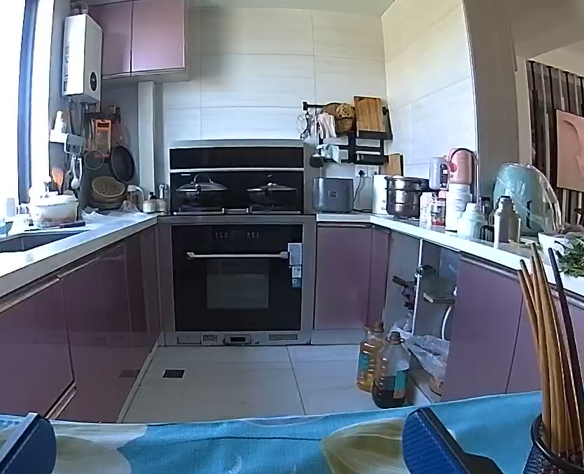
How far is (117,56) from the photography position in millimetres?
2463

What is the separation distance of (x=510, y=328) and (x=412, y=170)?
1.68 m

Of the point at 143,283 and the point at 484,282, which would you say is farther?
the point at 143,283

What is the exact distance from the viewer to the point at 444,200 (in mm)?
1965

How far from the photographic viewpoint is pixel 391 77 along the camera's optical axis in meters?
2.86

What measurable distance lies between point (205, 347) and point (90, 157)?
1407mm

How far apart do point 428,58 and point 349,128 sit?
2.727ft

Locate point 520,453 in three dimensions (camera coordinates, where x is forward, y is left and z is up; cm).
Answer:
(33.1, -22.7, -19.3)

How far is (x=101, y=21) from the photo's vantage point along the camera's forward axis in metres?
2.41

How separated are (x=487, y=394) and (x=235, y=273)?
62.48 inches

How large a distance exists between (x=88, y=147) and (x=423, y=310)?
2.16 metres

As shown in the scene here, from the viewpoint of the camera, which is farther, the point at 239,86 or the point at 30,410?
the point at 239,86

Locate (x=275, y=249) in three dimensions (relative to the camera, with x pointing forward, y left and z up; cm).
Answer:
(245.1, 9.3, -7.3)

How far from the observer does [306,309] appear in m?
2.52

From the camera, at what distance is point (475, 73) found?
70.20 inches

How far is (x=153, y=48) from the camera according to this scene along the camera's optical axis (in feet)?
8.16

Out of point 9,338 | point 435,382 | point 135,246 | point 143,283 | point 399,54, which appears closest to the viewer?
point 9,338

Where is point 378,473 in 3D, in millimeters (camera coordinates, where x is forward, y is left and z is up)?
(320, -79, -195)

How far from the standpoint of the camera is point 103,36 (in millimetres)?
2431

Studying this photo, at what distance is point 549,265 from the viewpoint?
0.94 meters

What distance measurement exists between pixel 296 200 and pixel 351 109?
81.9cm

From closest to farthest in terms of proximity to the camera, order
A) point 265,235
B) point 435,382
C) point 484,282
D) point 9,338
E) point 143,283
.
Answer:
point 9,338
point 484,282
point 435,382
point 143,283
point 265,235
